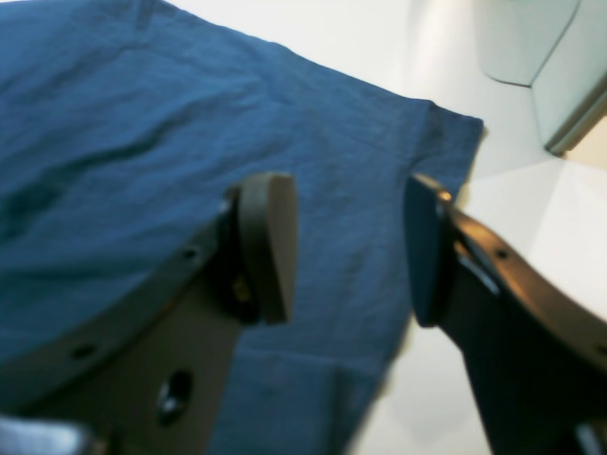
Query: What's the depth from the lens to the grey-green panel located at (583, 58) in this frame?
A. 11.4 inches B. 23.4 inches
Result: A. 11.4 inches
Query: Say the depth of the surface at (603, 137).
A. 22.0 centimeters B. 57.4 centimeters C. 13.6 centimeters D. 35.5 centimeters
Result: D. 35.5 centimeters
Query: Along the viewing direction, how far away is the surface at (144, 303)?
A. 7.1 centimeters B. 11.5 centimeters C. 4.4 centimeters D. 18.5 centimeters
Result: A. 7.1 centimeters
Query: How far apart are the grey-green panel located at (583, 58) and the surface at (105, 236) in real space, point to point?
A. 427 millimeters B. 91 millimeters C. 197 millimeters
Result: A. 427 millimeters
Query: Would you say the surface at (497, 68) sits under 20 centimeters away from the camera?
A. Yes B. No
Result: B. No
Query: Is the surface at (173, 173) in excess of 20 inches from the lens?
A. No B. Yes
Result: A. No
